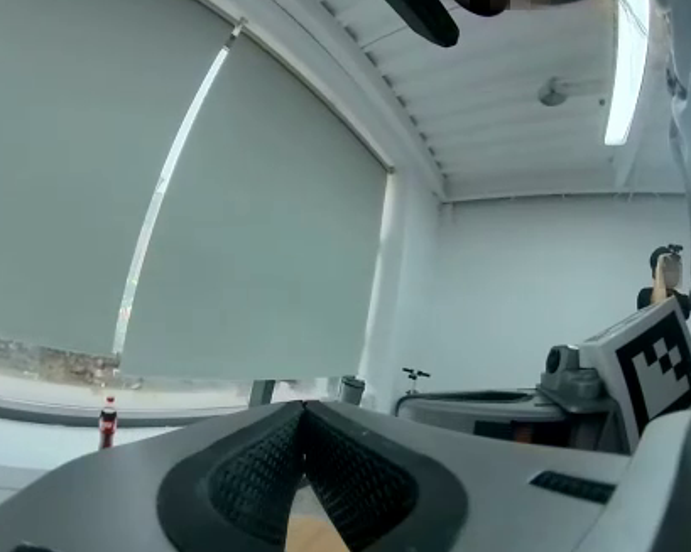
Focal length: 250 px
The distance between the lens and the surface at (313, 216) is 1.60 m.
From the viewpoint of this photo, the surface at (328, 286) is 1.75 m away.
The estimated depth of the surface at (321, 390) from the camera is 1.96 m.
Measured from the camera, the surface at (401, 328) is 2.28 m away.
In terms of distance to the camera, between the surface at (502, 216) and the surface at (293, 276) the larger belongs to the surface at (502, 216).
